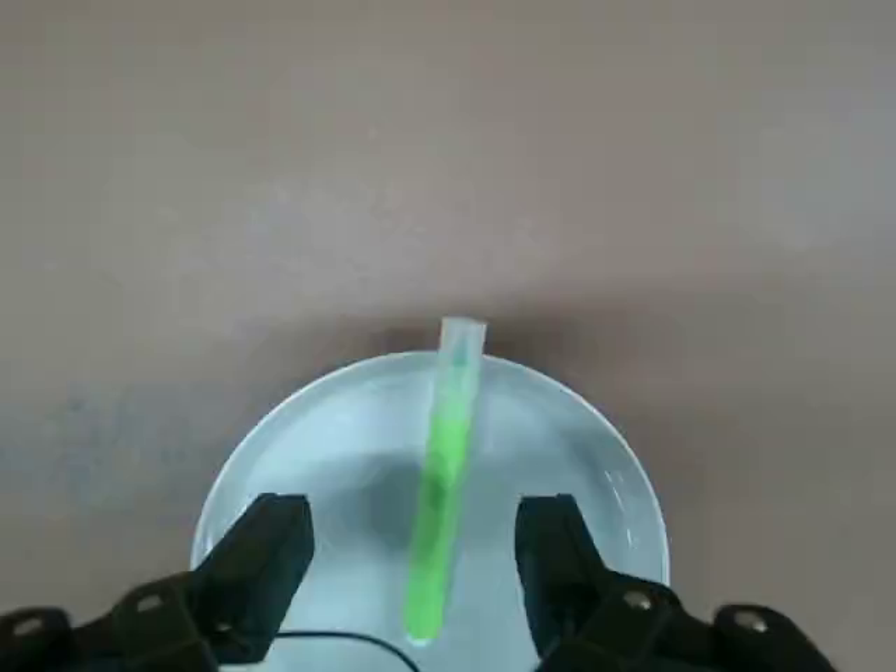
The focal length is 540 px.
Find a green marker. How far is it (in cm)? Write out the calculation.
Position in the image: (440, 475)
Opposite edges: (419, 646), (465, 318)
Size in the image = sqrt((465 - 419)^2 + (646 - 318)^2) = 331 px
True size ≈ 13.0 cm
Distance from the camera = focal length * true size / size in the image = 540 * 13.0 / 331 = 21.2 cm
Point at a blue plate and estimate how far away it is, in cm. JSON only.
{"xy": [280, 447], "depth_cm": 20.9}
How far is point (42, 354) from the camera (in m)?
0.21
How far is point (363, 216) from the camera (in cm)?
21.7
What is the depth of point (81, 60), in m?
0.21
